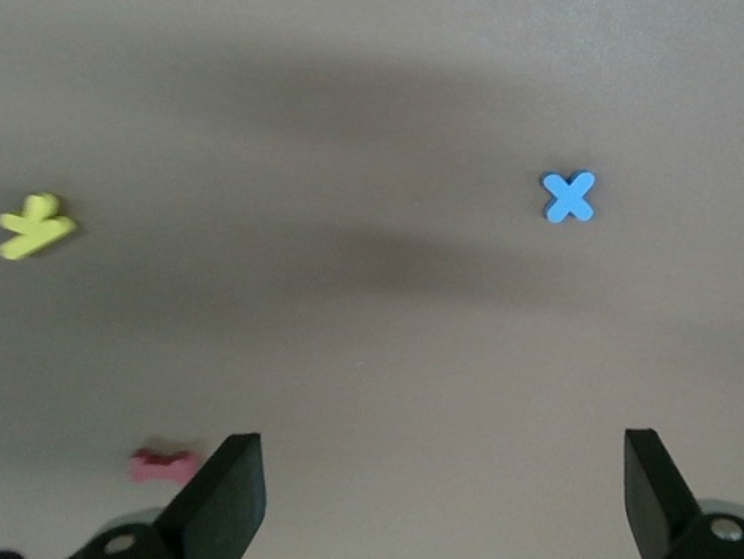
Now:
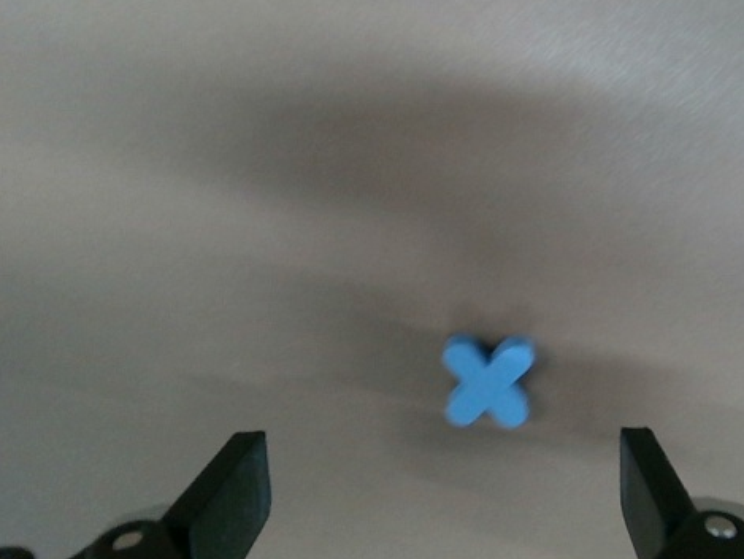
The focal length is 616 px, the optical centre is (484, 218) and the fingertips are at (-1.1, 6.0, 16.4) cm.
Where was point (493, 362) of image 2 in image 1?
[573, 182]
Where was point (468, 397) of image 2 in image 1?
[560, 205]
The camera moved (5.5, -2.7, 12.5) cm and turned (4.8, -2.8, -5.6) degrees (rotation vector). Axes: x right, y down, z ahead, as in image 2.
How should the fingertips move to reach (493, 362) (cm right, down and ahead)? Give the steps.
In image 1: (573, 182)
Lens distortion: small
Corrected for the turn = (573, 182) rotated by (-4.8, 2.8, 5.6) degrees = (604, 244)
Disparity in y = 244 - 362 = -118 px
Pixels from centre = 244 - 218 = 26 px
Depth = (focal length * move down - pixels from centre * move ahead) / disparity = (616 * (-2.7) - 26 * 12.5) / (-118) = (-1663.2 - 325) / (-118) = -1988.2 / (-118) = 16.8 cm
Right of the camera = (x - centre x) * depth / focal length = (493 - 484) * 16.8 / 616 = 0.2 cm
Down from the camera = (y - centre y) * depth / focal length = (362 - 218) * 16.8 / 616 = 3.9 cm
From the fingertips = (right, down, depth) - fingertips = (0.2, 3.9, 16.8) - (-1.1, 6.0, 16.4) = (1.3, -2.1, 0.4) cm
If I closed now, would that point be between the fingertips? no
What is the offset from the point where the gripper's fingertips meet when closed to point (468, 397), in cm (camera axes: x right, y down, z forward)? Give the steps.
In image 1: (560, 205)
Lens distortion: small
Corrected for the turn = (560, 205) rotated by (-4.8, 2.8, 5.6) degrees = (589, 266)
Disparity in y = 266 - 397 = -131 px
Pixels from centre = 266 - 218 = 48 px
Depth = (focal length * move down - pixels from centre * move ahead) / disparity = (616 * (-2.7) - 48 * 12.5) / (-131) = (-1663.2 - 600) / (-131) = -2263.2 / (-131) = 17.3 cm
Right of the camera = (x - centre x) * depth / focal length = (468 - 484) * 17.3 / 616 = -0.4 cm
Down from the camera = (y - centre y) * depth / focal length = (397 - 218) * 17.3 / 616 = 5.0 cm
From the fingertips = (right, down, depth) - fingertips = (-0.4, 5.0, 17.3) - (-1.1, 6.0, 16.4) = (0.7, -1.0, 0.9) cm
If I closed now, would that point be between the fingertips? maybe
